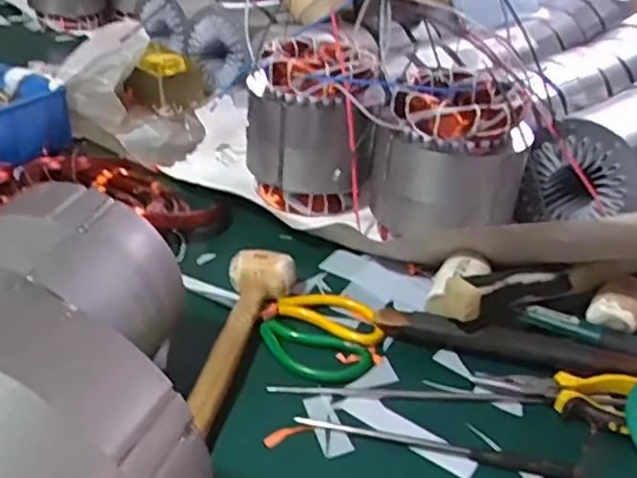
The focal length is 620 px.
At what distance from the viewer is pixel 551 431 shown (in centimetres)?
48.8

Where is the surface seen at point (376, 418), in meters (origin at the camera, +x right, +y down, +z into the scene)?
(0.046, 0.142, 0.491)

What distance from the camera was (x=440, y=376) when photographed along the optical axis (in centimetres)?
53.4

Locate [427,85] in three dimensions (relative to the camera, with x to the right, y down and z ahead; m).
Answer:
(0.119, -0.169, 0.680)

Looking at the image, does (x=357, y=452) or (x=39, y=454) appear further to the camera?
(x=357, y=452)

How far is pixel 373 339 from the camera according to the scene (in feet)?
1.847

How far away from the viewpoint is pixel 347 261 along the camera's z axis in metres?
0.679

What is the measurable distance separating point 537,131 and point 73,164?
547mm

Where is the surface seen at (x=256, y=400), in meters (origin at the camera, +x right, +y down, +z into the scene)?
(-0.050, 0.130, 0.498)

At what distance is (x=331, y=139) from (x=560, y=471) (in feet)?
1.381

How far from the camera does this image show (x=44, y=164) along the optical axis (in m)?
0.707

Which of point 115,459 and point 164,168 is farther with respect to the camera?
point 164,168

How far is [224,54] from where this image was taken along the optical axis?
1.033 m

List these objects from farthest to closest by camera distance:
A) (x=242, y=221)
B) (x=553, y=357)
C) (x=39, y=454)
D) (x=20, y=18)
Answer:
(x=20, y=18) > (x=242, y=221) > (x=553, y=357) > (x=39, y=454)

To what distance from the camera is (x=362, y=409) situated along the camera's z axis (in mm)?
497

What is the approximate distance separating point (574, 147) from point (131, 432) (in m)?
0.602

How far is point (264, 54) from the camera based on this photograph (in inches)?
27.47

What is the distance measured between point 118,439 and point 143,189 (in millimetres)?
526

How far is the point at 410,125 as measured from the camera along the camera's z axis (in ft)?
2.078

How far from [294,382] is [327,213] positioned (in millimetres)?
284

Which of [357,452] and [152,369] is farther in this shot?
[357,452]

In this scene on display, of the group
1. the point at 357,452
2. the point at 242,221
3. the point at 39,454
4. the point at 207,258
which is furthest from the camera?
the point at 242,221

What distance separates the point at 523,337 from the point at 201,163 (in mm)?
489
